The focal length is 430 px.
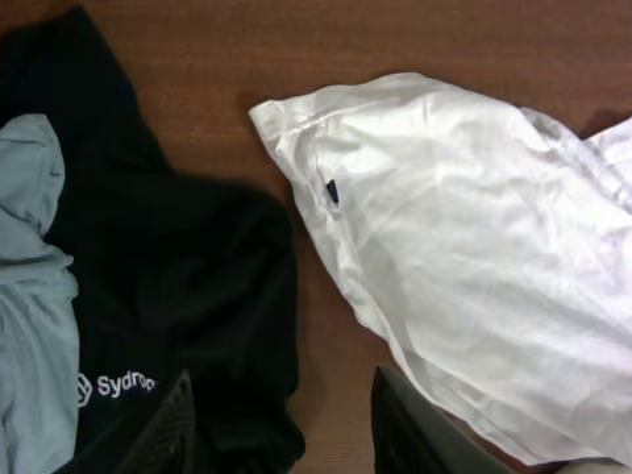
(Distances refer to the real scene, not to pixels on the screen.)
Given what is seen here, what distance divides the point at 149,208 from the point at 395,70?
0.653 ft

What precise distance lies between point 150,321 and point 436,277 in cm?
19.6

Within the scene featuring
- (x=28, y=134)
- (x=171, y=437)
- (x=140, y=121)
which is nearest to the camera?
(x=171, y=437)

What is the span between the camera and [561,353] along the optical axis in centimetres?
32.2

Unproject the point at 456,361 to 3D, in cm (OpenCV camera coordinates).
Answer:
(10.0, 8.9, 31.3)

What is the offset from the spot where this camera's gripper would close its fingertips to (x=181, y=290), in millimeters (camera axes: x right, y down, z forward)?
(-74, -2, 159)

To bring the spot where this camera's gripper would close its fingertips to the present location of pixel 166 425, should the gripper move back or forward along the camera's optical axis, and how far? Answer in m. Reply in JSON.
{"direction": "back", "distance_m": 0.024}

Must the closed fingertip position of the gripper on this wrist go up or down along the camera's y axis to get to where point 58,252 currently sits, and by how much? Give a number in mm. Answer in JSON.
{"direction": "up", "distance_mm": 25}

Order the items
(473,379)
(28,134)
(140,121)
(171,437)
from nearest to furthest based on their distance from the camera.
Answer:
(171,437)
(28,134)
(140,121)
(473,379)

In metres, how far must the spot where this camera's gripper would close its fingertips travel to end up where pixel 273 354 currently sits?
0.187

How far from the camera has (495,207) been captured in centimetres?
31.8

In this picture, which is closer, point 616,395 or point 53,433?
point 53,433

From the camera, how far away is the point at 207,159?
29.3 cm

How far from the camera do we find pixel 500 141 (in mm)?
295

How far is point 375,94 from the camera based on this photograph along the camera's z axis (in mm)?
301

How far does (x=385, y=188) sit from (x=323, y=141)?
0.180ft

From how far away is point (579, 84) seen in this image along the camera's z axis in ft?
1.093

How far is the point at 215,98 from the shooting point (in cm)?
29.4

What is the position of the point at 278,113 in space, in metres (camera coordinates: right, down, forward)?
(-0.026, -0.083, 0.287)

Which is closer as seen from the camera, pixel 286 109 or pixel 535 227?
pixel 286 109

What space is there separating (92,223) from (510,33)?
326 mm

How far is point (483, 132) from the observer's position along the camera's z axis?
29.5 centimetres

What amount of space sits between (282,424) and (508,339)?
0.567ft

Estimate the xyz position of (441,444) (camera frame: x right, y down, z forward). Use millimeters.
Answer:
(18, 30, 62)

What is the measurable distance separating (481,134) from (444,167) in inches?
1.25

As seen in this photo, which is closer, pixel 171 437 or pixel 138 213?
pixel 171 437

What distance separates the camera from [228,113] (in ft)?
0.969
